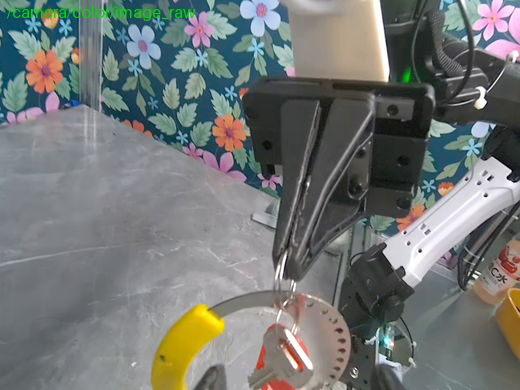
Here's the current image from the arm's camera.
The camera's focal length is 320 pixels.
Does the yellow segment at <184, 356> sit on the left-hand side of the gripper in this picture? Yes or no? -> yes
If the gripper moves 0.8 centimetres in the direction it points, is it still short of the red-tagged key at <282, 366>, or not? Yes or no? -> yes
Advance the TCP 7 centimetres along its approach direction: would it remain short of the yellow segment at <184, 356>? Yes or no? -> no
